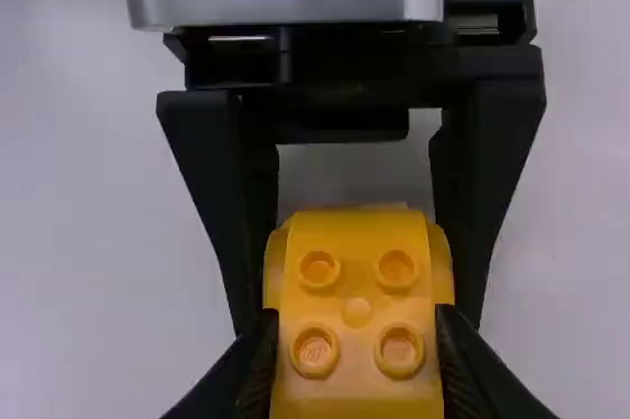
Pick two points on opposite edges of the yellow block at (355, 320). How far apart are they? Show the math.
Actual size ≈ 3.1 cm
Edge pixels: (279, 320), (434, 320)
Apparent size = 434 - 279 = 155 px
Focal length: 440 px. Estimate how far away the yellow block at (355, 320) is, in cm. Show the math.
Distance from the camera = focal length * actual size / apparent size = 440 * 3.1 / 155 = 8.8 cm
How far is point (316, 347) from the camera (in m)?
0.08
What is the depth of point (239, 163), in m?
0.11
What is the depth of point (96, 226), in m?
0.17
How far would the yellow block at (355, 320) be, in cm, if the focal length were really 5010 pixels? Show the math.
Distance from the camera = focal length * actual size / apparent size = 5010 * 3.1 / 155 = 100.2 cm
